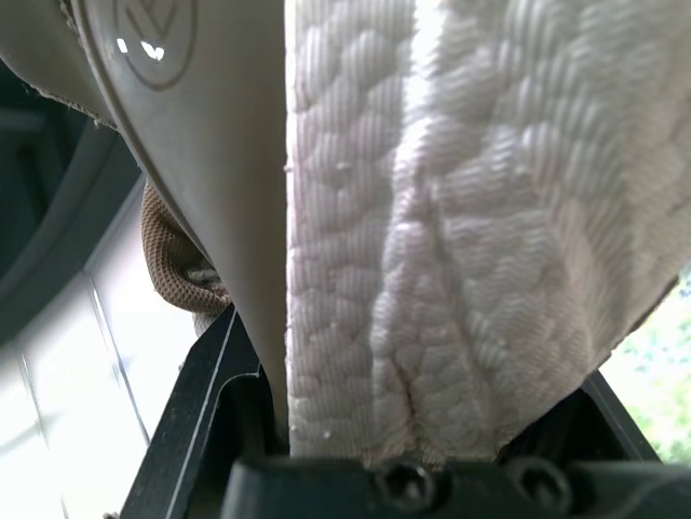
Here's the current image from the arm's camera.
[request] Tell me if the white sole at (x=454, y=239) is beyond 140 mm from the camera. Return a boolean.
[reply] false
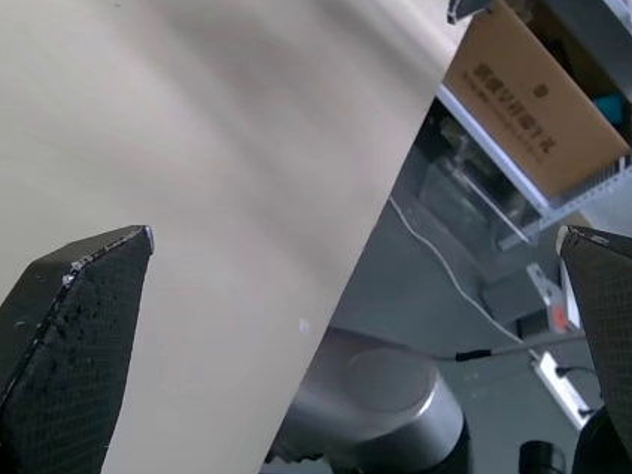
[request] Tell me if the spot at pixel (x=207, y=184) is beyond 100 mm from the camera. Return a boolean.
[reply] true
